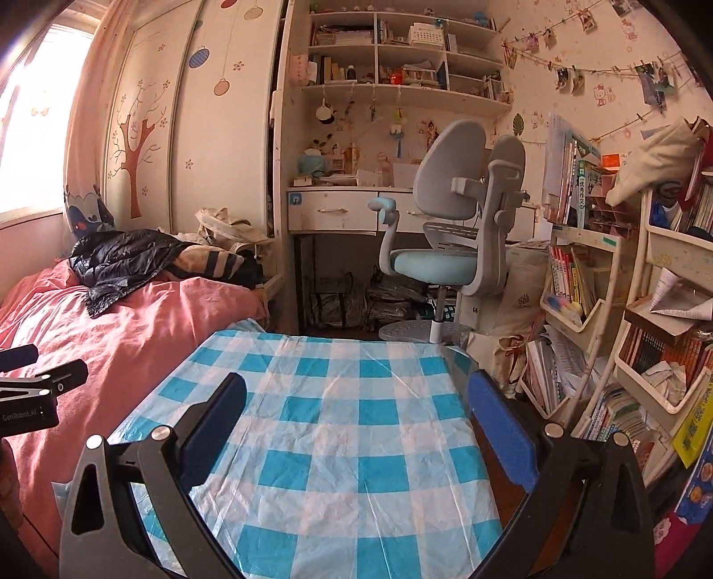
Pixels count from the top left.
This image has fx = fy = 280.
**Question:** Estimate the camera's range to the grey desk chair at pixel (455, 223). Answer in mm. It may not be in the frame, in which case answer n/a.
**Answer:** 724 millimeters

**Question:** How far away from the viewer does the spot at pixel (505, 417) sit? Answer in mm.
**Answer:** 78 millimeters

